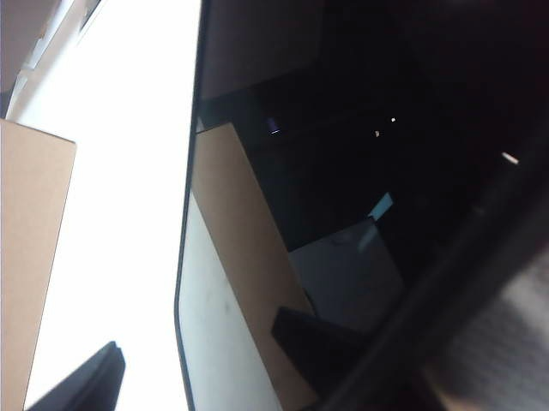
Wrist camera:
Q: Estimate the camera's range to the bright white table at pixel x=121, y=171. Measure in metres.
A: 0.271 m
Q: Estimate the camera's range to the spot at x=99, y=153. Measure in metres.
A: 0.313 m
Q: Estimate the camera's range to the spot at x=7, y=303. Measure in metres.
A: 0.313 m
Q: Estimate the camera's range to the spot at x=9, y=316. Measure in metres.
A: 0.312 m
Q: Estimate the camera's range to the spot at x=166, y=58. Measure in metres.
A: 0.261 m
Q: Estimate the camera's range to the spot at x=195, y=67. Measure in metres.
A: 0.226 m
